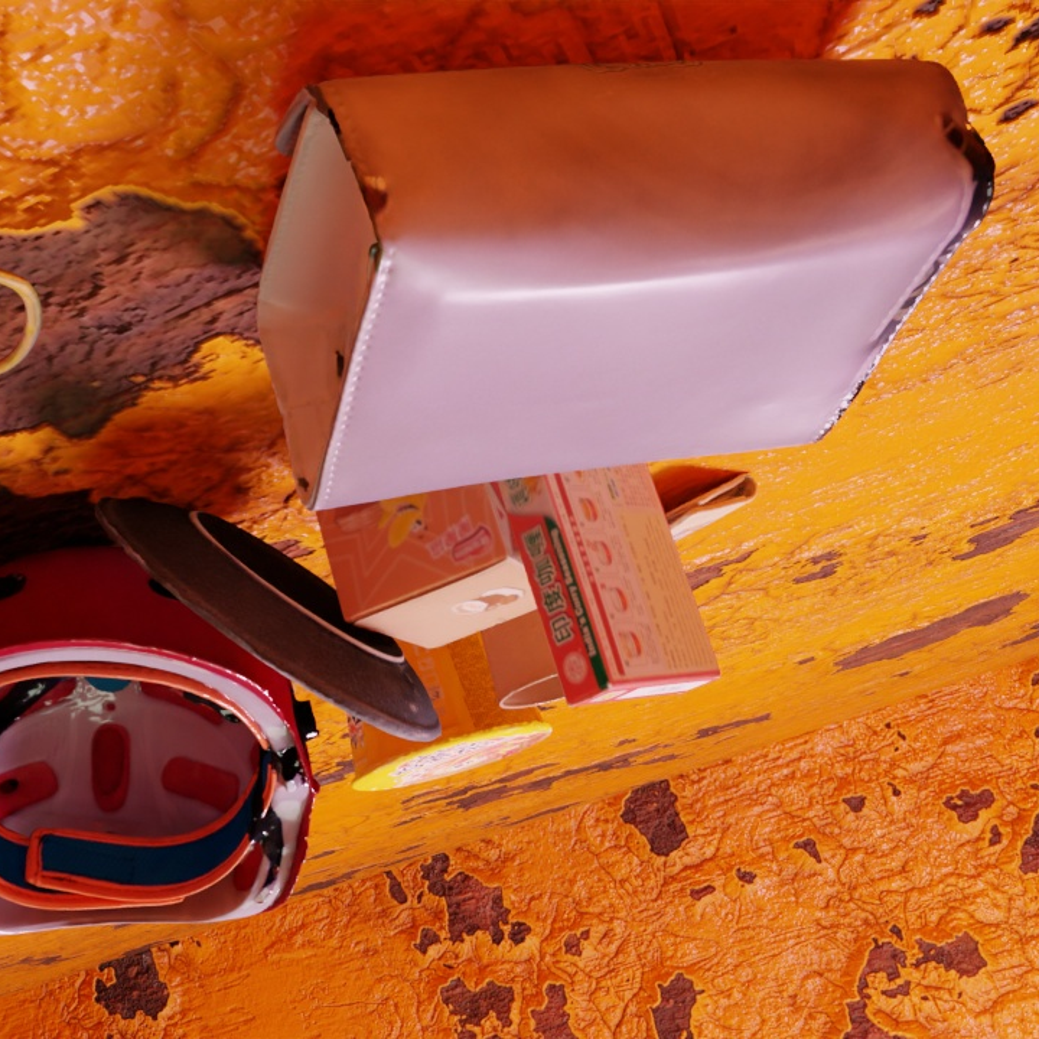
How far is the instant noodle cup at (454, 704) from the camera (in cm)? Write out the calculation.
Edge pixels: (353, 780), (552, 730)
Real span ≈ 13.8 cm
Span in pixels = √((552 - 353)² + (780 - 730)²) = 205 px
Focal length ≈ 1320 px
Depth = focal length × real span / span in pixels = 1320 × 13.8 / 205 = 88.9 cm
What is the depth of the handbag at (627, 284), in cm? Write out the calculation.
Edge pixels: (263, 261), (990, 201)
Real span ≈ 22.8 cm
Span in pixels = √((990 - 263)² + (261 - 201)²) = 729 px
Depth = focal length × real span / span in pixels = 1320 × 22.8 / 729 = 41.3 cm
